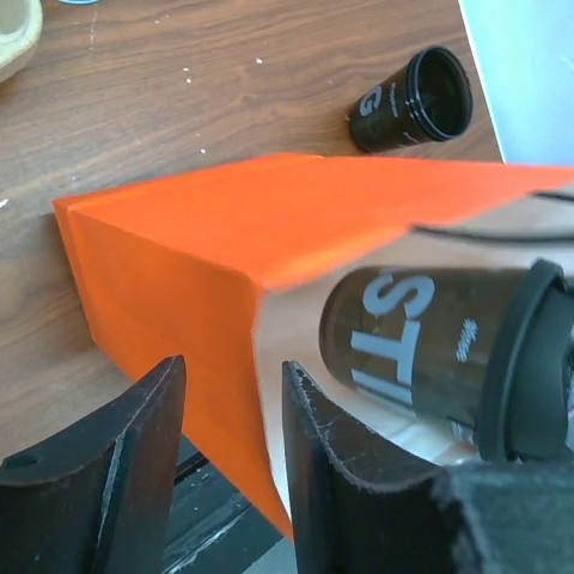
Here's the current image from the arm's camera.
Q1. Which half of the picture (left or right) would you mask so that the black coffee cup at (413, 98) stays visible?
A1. left

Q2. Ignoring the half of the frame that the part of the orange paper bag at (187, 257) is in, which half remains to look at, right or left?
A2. right

